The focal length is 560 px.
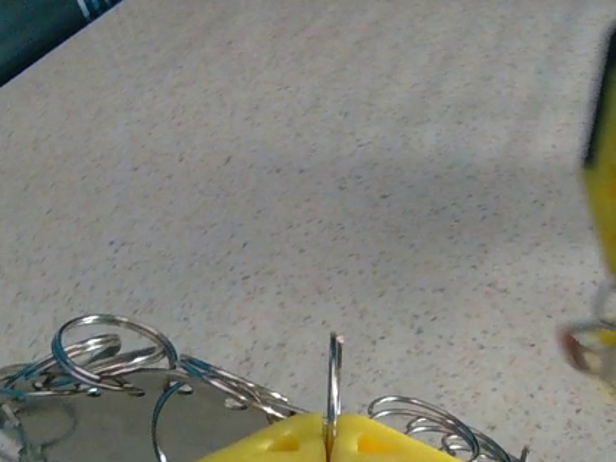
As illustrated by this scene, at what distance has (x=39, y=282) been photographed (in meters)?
0.38

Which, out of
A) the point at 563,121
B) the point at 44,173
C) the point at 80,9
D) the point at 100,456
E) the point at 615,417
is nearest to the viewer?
the point at 615,417

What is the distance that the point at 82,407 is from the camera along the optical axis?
1.011 feet

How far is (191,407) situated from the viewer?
0.977 ft

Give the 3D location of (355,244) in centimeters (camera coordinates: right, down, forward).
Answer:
(3.1, 0.9, 36.5)

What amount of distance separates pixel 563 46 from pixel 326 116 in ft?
0.72

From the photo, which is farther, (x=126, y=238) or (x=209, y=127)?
(x=209, y=127)

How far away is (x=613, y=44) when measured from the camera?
139 mm

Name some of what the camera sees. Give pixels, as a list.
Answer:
- keyring (332, 380)

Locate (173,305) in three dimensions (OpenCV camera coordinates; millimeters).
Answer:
(-83, 46, 350)

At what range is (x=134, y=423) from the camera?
0.30 m

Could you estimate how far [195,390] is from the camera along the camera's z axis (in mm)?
299

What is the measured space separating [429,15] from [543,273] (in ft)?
1.07

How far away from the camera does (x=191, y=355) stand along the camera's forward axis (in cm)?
32.1

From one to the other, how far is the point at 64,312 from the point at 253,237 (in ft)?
0.42

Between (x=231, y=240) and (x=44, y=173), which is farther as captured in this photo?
(x=44, y=173)

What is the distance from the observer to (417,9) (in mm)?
564

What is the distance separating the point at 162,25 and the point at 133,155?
21.9 cm
